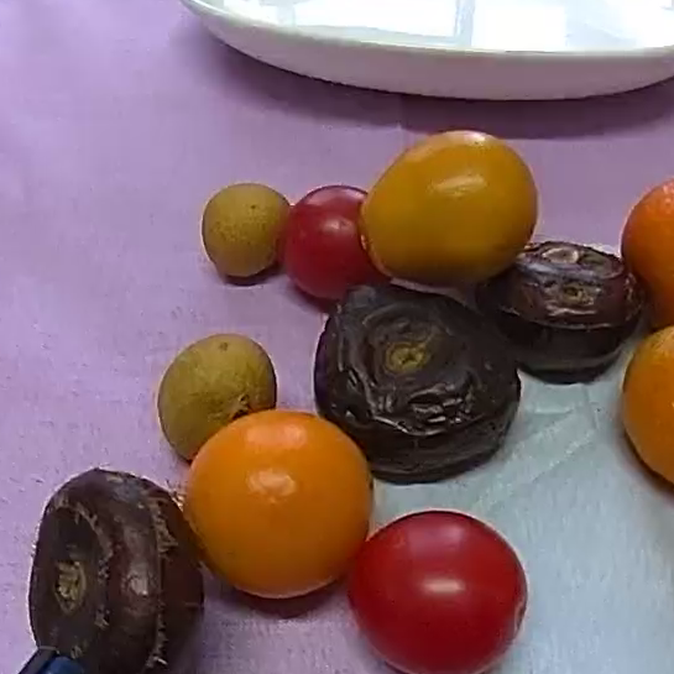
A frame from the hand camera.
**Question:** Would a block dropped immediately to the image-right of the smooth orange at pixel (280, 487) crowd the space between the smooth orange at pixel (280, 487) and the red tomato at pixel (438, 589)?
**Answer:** yes

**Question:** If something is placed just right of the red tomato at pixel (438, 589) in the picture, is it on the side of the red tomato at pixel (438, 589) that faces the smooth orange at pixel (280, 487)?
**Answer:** no

